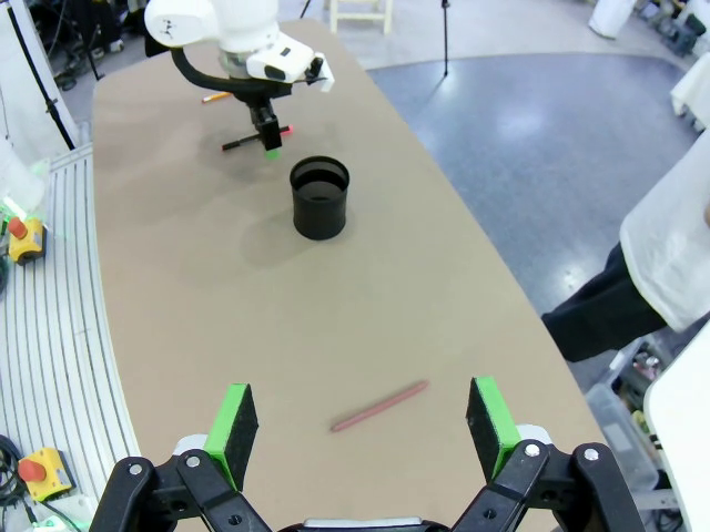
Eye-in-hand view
(1) Camera distance of the point at x=285, y=396?
Solution: 0.50m
(2) Camera distance of the point at x=472, y=44?
Solution: 2.55m
(3) Camera distance of the point at x=359, y=85?
Solution: 0.78m
(4) Camera distance of the point at x=62, y=111?
Solution: 1.58m
(5) Camera distance of the point at x=426, y=308?
Solution: 0.57m
(6) Camera distance of the point at x=472, y=87?
Solution: 2.29m
